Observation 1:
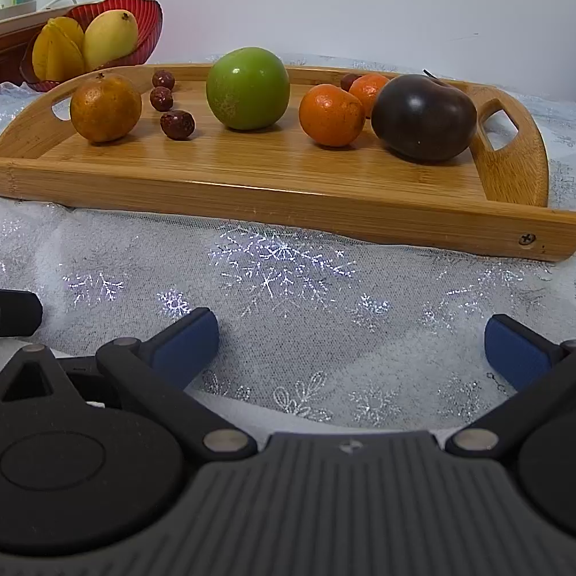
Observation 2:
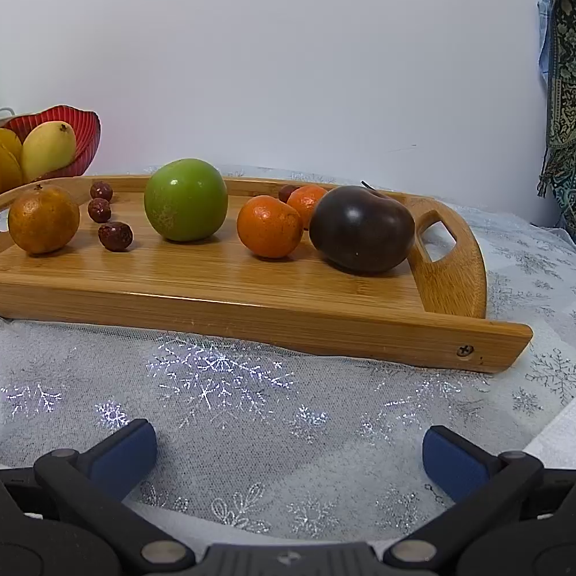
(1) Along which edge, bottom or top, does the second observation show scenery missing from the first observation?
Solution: Top
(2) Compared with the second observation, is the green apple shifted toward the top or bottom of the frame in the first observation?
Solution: Top
